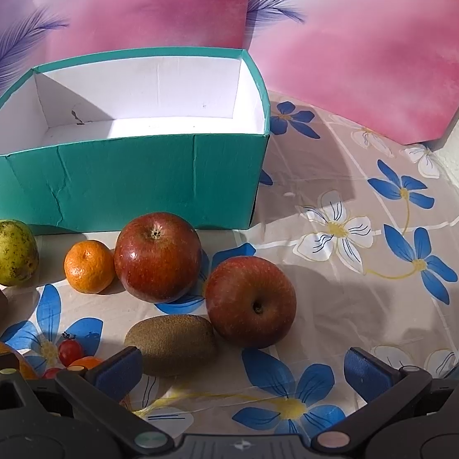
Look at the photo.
> Please work out how wide the apple at pixel (x=251, y=302) is. (Unit: inches)
Just about 2.5 in.
> Depth reading at the kiwi at pixel (x=172, y=344)? (Unit: inches)
It's 7.8 in away.
> Distance between the empty teal box at pixel (x=113, y=183) and the kiwi at pixel (x=172, y=344) please
(Unit: inches)
Approximately 5.0 in.
